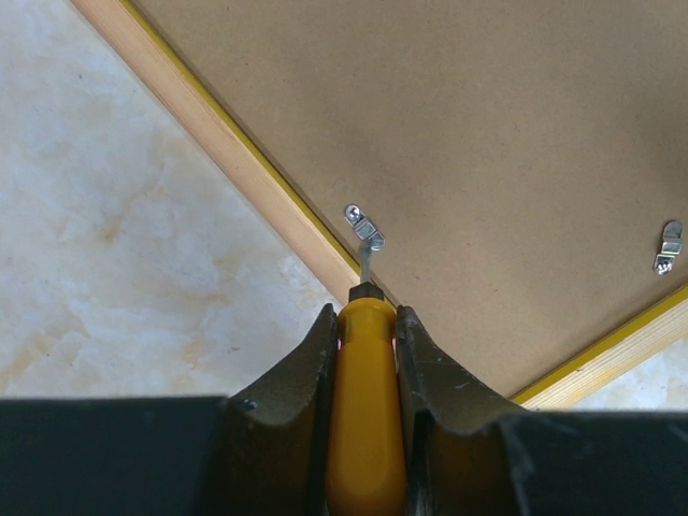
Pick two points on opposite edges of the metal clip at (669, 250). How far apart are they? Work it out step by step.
Actual size ≈ 2.4 cm
Edges: (663, 274), (677, 221)
Apparent size = sqrt((677 - 663)^2 + (274 - 221)^2) = 55 px
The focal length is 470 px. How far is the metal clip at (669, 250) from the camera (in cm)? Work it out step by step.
Distance = focal length * actual size / apparent size = 470 * 2.4 / 55 = 20.5 cm
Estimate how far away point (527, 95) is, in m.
0.19
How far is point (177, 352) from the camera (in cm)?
23.8
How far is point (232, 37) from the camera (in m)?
0.19
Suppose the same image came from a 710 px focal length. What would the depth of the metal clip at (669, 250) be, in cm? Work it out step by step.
Distance = focal length * actual size / apparent size = 710 * 2.4 / 55 = 31.0 cm
